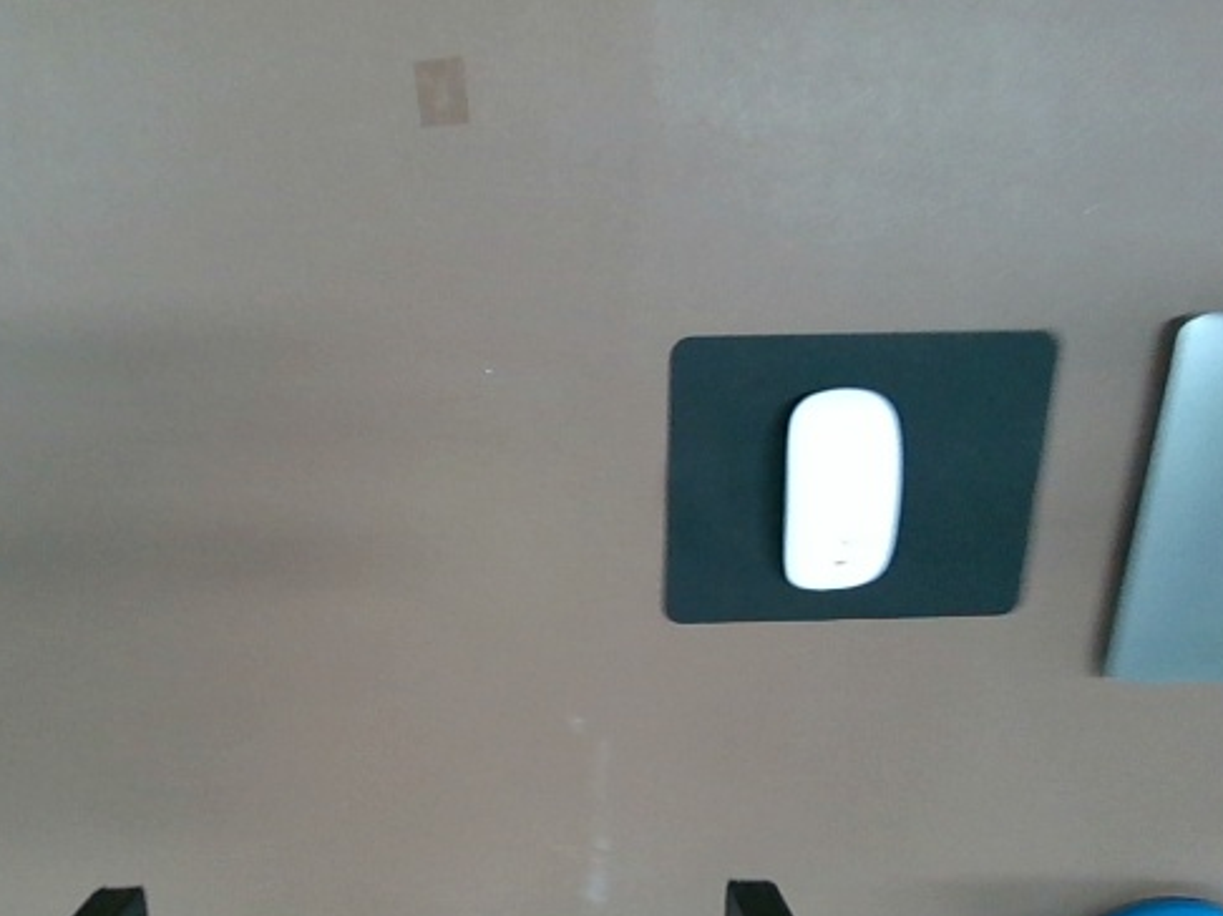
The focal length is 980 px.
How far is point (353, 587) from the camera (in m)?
0.547
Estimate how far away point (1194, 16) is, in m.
0.460
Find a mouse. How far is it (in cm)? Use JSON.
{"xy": [844, 434], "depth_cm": 51.1}
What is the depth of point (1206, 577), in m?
0.547
